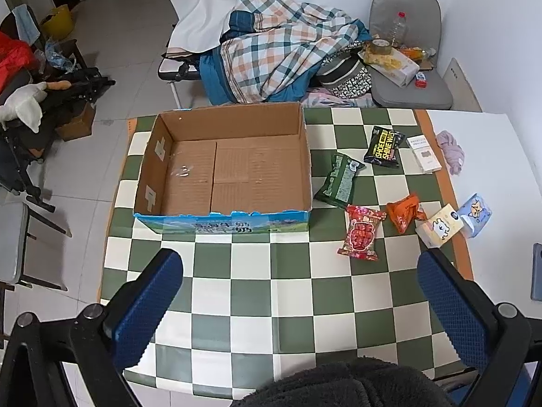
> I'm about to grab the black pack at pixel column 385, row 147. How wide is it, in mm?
Around 73mm
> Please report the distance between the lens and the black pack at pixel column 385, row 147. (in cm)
Around 66.2cm
